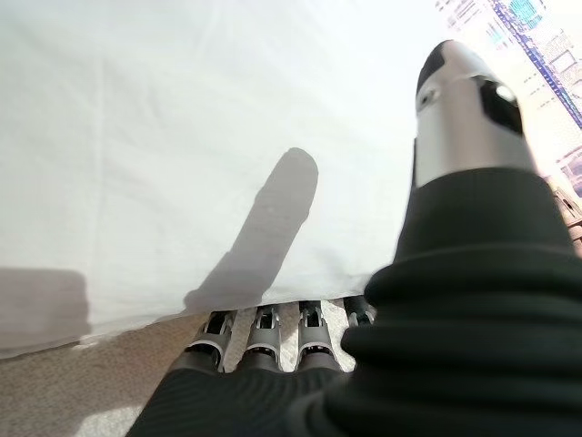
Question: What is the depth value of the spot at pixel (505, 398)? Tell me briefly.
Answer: Looks like 41 mm.

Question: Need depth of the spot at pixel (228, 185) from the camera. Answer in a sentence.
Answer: It's about 126 mm away.

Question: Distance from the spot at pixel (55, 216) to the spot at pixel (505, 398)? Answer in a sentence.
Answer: I get 129 mm.

